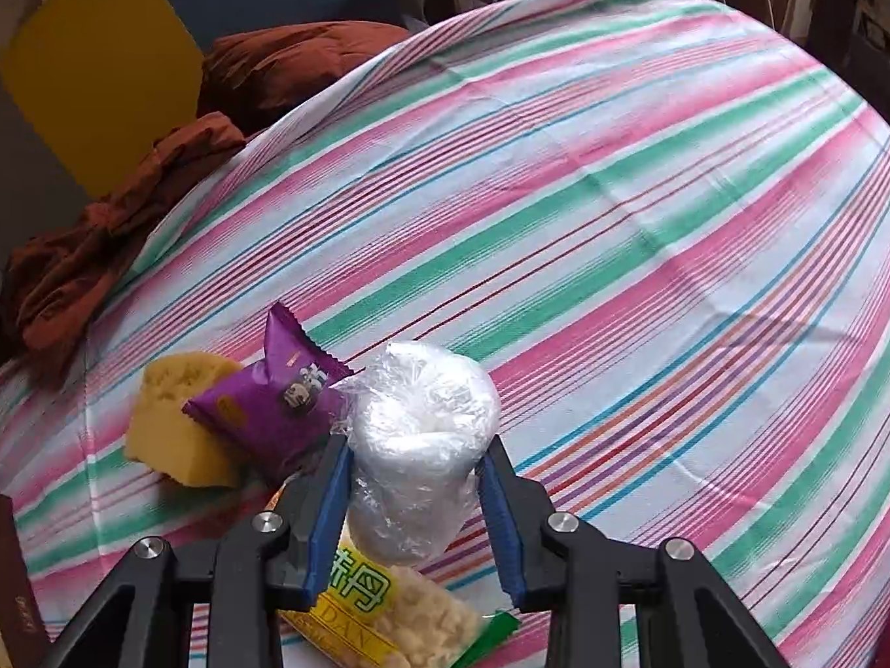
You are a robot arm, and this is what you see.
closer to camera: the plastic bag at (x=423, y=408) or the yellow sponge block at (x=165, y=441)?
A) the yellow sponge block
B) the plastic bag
B) the plastic bag
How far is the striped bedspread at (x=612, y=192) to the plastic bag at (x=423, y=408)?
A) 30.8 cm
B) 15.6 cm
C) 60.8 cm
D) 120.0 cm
B) 15.6 cm
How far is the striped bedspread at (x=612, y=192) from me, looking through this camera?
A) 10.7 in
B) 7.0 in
B) 7.0 in
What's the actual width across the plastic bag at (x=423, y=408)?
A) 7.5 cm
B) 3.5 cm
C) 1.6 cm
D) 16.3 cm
B) 3.5 cm
